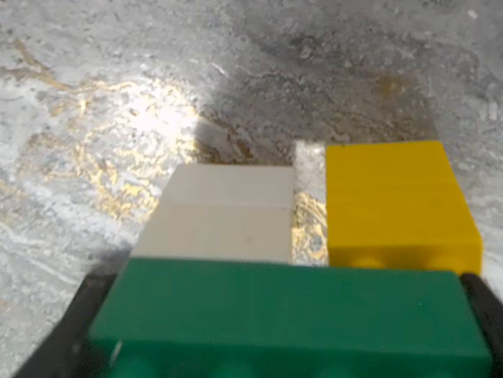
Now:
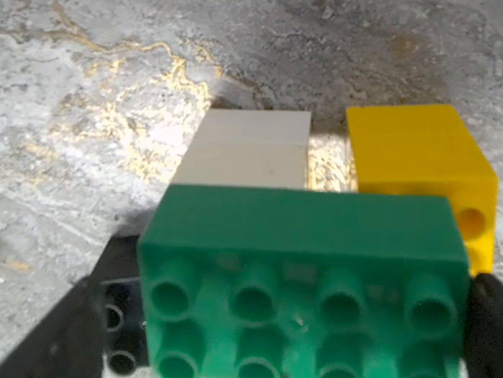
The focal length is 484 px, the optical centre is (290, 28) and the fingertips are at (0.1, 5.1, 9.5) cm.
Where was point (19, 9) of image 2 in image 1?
out of view
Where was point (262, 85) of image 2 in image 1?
[237, 126]
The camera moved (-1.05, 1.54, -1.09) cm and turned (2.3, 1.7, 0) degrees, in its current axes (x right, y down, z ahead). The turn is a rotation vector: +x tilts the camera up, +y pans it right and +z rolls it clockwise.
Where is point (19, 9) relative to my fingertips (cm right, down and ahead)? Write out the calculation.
Match in image 1: out of view, so can't triangulate
Depth by eye ≈ 14.3 cm
Right of the camera = (x - centre x) · depth / focal length = (19 - 290) · 14.3 / 484 = -8.0 cm
Down from the camera = (y - centre y) · depth / focal length = (9 - 28) · 14.3 / 484 = -0.6 cm
Offset = (right, down, depth) - fingertips = (-8.0, -0.6, 14.3) - (0.1, 5.1, 9.5) = (-8.1, -5.7, 4.8) cm
Between the fingers? no
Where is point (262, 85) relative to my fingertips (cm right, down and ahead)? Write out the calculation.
Match in image 1: (237, 126)
Lens distortion: small
Corrected for the turn = (237, 126) rotated by (-2.3, -1.7, 0) degrees = (222, 147)
Parallax in y = 147 - 85 = 62 px
Pixels from centre = 147 - 28 = 119 px
Depth = (focal length · move down - pixels from centre · move ahead) / parallax = (484 · 1.54 - 119 · (-1.09)) / 62 = (745.36 - (-129.71)) / 62 = 875.07 / 62 = 14.1 cm
Right of the camera ≈ -0.8 cm
Down from the camera ≈ 1.5 cm
Offset = (right, down, depth) - fingertips = (-0.8, 1.5, 14.1) - (0.1, 5.1, 9.5) = (-0.9, -3.6, 4.6) cm
Between the fingers? no
